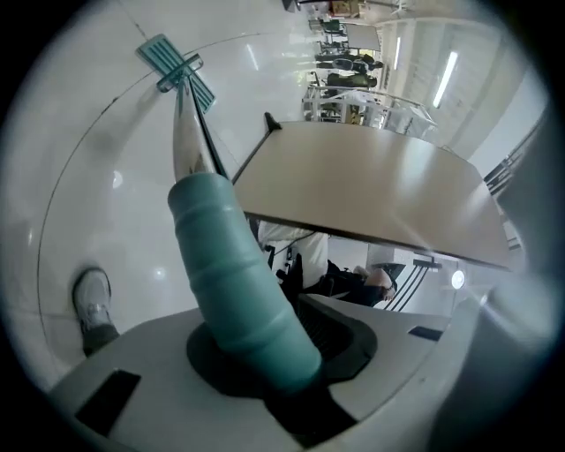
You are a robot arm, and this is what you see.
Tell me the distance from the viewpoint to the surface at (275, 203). 21.3 inches
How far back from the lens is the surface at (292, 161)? 25.6 inches
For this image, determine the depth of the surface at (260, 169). 26.2 inches
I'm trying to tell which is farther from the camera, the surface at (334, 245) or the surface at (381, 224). The surface at (334, 245)
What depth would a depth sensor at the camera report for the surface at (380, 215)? 17.0 inches
